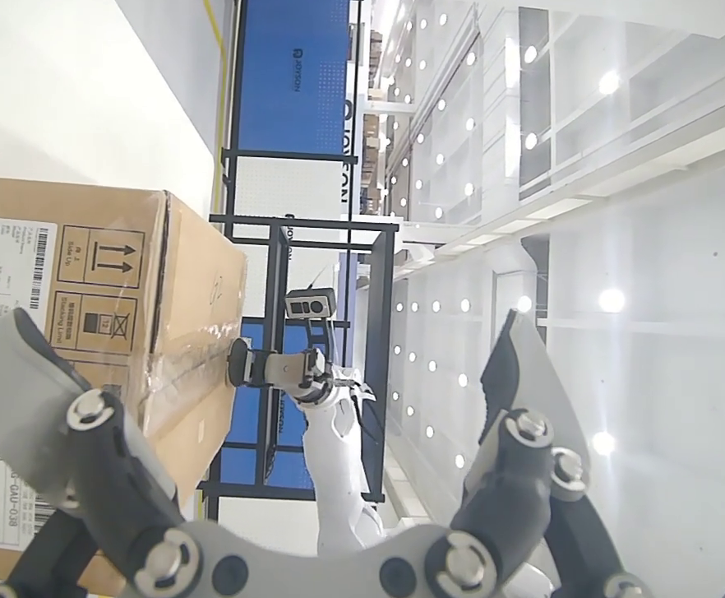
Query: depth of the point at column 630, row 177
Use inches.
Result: Around 174.3 inches
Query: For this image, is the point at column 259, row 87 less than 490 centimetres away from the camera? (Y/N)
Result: Y
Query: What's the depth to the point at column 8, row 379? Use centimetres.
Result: Around 7.0 centimetres
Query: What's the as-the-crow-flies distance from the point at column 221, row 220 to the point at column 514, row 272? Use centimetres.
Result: Around 503.0 centimetres
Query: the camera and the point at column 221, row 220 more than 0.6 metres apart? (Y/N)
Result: Y
